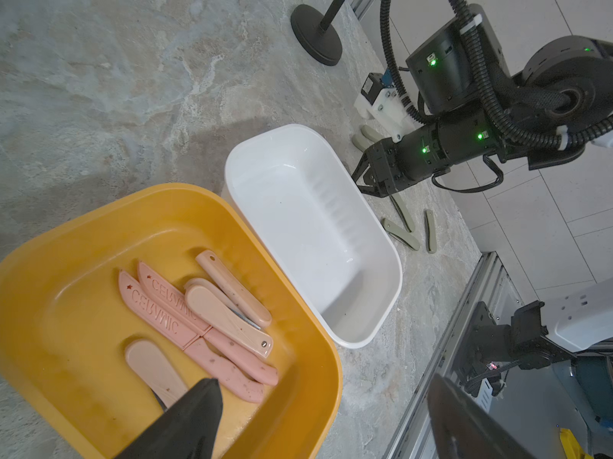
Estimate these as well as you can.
Compared with the jaws, is the white storage box near x=292, y=192 on the left or the right? Return JSON.
=> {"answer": "left"}
Compared with the jaws, is the yellow storage tub near x=57, y=326 on the left or the right? Return JSON.
=> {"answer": "left"}
Compared with the jaws, is the ribbed black hose near x=524, y=137 on the left or the right? Return JSON.
=> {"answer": "right"}
Up or down, going by the wrist camera, to point the end effector at the ribbed black hose near x=524, y=137? Return JSON.
=> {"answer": "up"}
What's the camera's distance to the yellow storage tub near x=57, y=326? In centimeters, please. No need to be exact. Return JSON.
=> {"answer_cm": 19}
What forward advance puts the fingertips level with the white storage box near x=292, y=192? In centimeters, please. No need to be exact. Return JSON.
=> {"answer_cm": 28}
How far does the hand need to go straight ahead to be even with the ribbed black hose near x=524, y=137? In centimeters, please. No need to be exact. Return JSON.
=> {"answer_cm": 18}
